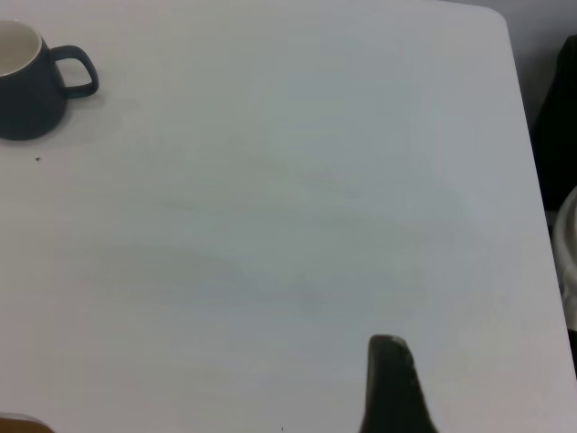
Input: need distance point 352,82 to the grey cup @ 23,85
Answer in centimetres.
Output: Around 34.2 centimetres, point to point.
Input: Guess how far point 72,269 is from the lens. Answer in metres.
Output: 0.494 metres.
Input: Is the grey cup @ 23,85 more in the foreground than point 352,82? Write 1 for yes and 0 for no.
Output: 1
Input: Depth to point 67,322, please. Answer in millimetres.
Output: 469 millimetres or so.
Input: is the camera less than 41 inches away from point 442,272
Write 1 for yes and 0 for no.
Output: 1
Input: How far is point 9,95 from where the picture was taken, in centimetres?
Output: It's 49.0 centimetres away.
